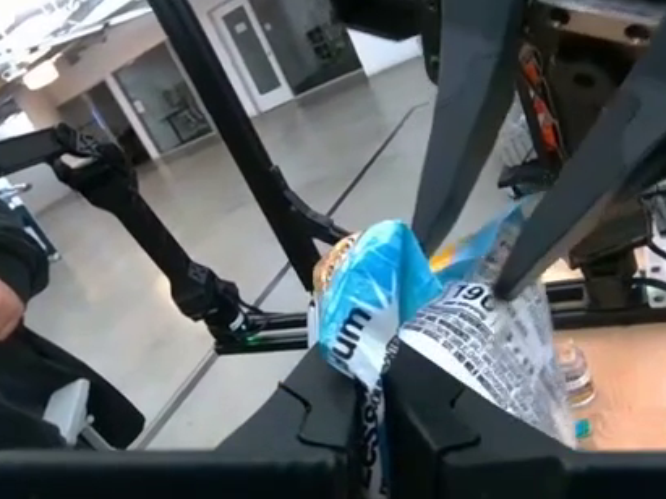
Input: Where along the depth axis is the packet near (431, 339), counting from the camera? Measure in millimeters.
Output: 107 mm
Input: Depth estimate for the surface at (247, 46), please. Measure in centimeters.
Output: 543 cm
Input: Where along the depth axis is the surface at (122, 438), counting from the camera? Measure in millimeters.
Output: 1324 mm
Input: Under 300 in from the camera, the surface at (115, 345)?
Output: yep
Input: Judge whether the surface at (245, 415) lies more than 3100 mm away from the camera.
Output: nope
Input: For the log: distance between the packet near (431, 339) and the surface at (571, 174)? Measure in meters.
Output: 0.05 m
